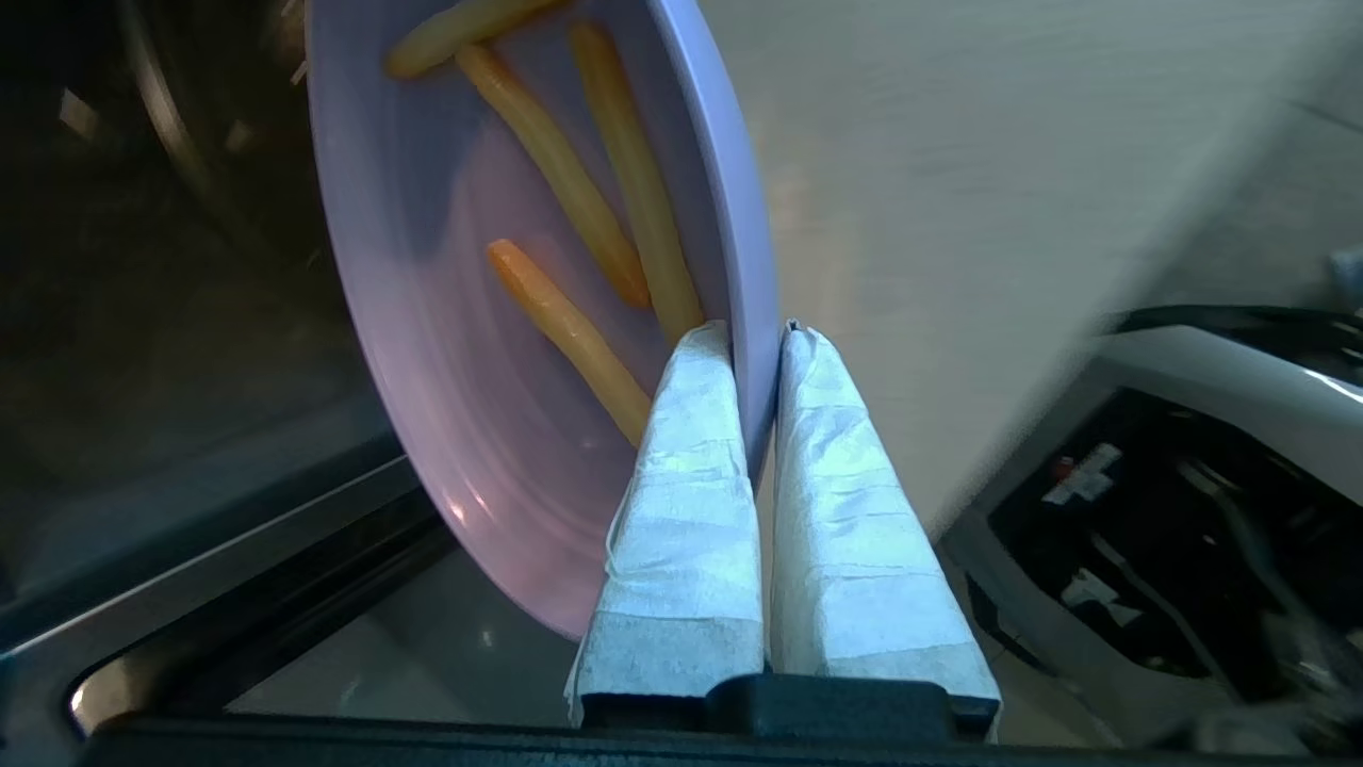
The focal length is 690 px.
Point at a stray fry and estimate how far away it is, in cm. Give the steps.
Location: (498, 86)
Endpoints: (473, 45), (649, 298)
Apparent span = √((649 - 473)² + (298 - 45)²) = 308 px
Real span ≈ 7.9 cm
Depth = focal length · real span / apparent span = 690 · 7.9 / 308 = 17.7 cm
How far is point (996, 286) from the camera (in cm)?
27.0
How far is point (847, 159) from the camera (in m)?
0.280
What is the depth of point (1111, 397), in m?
0.268
